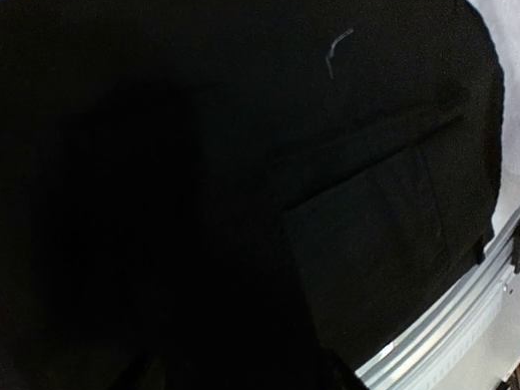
Q1. Aligning with the black garment seen at (169, 141). Lateral correction? Vertical correction, in inches?
A1. Left: 1 inch, up: 2 inches

Q2. gripper pushed 1 inch where it points... still short of the black garment seen at (169, 141)?
A2. Yes

